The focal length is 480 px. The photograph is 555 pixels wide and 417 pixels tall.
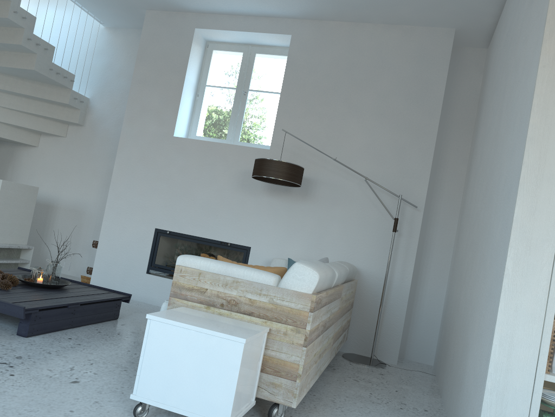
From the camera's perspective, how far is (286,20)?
16.6ft

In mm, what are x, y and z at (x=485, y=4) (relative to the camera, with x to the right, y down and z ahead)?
(1773, -1788, 4100)

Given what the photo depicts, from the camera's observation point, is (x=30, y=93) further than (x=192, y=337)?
Yes

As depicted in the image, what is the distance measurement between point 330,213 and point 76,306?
95.6 inches

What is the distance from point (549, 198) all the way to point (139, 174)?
4.24 metres

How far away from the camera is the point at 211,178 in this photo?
5.11 metres

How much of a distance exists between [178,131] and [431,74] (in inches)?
107

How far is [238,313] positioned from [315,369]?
2.17 feet

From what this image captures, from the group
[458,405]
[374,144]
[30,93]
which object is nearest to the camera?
[458,405]

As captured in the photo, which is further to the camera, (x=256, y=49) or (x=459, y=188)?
(x=256, y=49)

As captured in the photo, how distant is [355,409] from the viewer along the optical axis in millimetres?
2982

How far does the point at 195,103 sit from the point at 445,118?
9.10ft

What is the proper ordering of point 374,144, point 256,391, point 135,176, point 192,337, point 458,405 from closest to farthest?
point 192,337 → point 256,391 → point 458,405 → point 374,144 → point 135,176

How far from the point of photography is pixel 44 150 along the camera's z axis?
634cm

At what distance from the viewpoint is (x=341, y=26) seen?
4.89 meters

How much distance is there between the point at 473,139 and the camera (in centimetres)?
463

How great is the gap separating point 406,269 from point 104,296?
107 inches

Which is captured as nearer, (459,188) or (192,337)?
(192,337)

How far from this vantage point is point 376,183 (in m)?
4.44

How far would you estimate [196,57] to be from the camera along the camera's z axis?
5462 mm

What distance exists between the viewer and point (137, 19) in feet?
19.1

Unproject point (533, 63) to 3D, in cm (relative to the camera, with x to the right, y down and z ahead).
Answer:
(124, -73, 232)

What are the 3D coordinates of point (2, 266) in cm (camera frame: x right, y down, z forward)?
(-298, 56, 520)
